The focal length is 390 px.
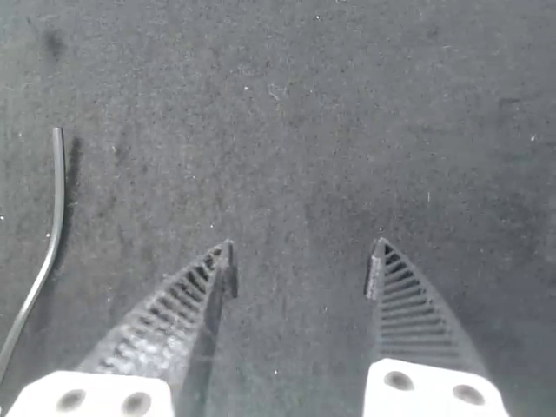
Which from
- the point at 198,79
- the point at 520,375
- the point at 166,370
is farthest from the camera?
the point at 198,79

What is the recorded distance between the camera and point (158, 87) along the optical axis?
19.4 cm

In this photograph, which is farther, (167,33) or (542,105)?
(167,33)

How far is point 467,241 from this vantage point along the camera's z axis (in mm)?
155

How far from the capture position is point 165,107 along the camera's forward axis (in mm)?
191

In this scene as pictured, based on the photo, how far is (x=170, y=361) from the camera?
8.3 cm

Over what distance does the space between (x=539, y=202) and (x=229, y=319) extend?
132 mm

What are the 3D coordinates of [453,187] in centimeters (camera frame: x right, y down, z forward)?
(7.3, -0.6, 16.0)

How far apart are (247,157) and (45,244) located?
10.7cm

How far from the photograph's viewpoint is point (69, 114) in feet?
0.661

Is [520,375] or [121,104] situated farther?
[121,104]

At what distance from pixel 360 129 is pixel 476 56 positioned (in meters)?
0.057

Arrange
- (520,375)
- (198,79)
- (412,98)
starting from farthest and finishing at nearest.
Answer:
(198,79) > (412,98) > (520,375)

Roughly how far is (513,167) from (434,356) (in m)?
0.105

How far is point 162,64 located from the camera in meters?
0.196

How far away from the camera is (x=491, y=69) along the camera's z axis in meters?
0.165

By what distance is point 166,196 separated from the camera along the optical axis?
183mm

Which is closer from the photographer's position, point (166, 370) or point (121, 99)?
point (166, 370)

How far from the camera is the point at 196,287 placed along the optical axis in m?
0.108

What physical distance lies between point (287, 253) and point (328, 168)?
41 mm

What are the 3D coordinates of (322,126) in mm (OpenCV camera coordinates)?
(22, -34, 175)

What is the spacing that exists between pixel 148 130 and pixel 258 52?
0.065m

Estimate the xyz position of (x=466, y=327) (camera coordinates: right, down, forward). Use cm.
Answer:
(7.3, 4.8, 15.1)
